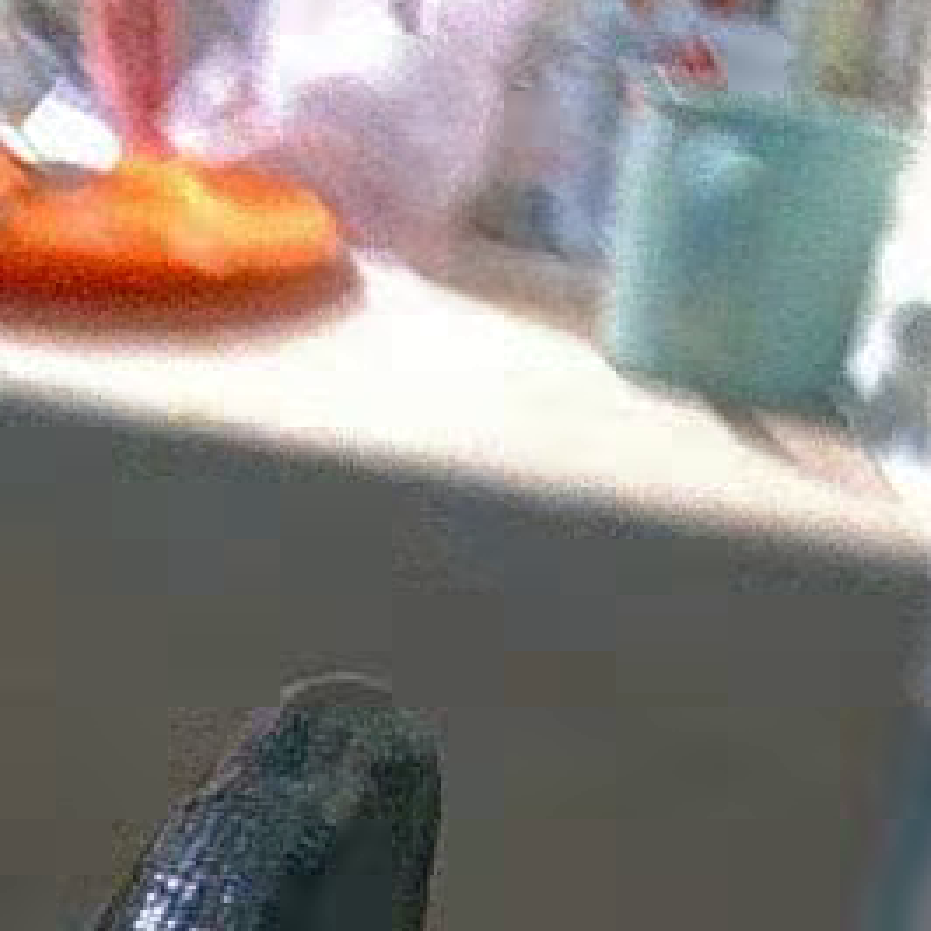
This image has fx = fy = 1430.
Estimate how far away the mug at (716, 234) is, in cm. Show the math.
True size ≈ 7.3 cm
Edges: (616, 207), (869, 277)
Apparent size = √((869 - 616)² + (277 - 207)²) = 263 px
Depth = focal length · true size / apparent size = 1430 · 7.3 / 263 = 39.7 cm
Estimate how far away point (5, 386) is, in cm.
30.2
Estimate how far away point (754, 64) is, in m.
0.57
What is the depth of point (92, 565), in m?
0.31
